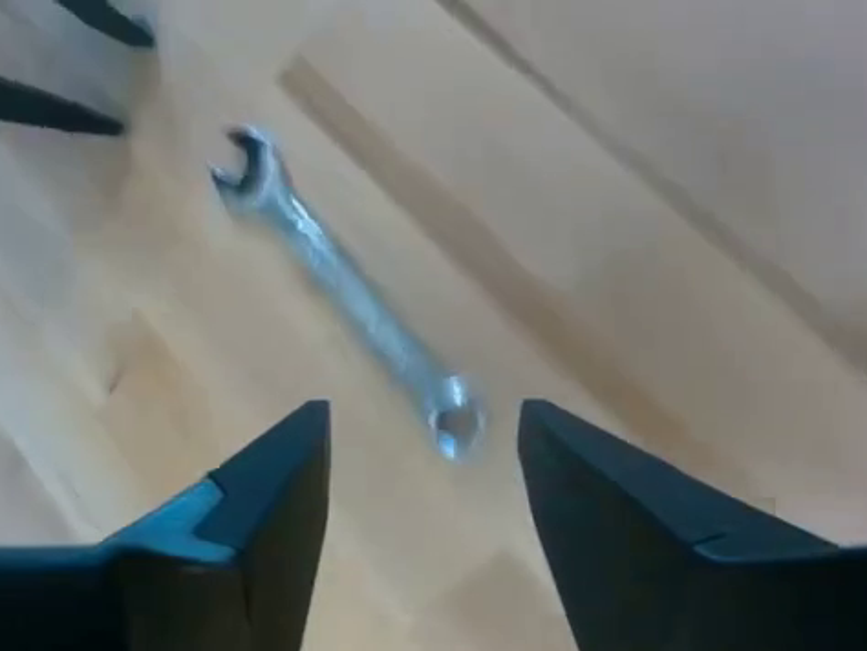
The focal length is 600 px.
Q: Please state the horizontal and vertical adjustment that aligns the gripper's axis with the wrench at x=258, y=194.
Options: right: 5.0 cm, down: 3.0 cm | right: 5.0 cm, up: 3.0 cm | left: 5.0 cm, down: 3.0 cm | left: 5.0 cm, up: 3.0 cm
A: left: 5.0 cm, up: 3.0 cm
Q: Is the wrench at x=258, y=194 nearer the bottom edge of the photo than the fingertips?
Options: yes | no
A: no
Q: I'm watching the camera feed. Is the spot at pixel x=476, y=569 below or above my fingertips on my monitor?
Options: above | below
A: below
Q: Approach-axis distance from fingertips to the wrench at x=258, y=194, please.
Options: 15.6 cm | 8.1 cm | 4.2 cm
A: 8.1 cm
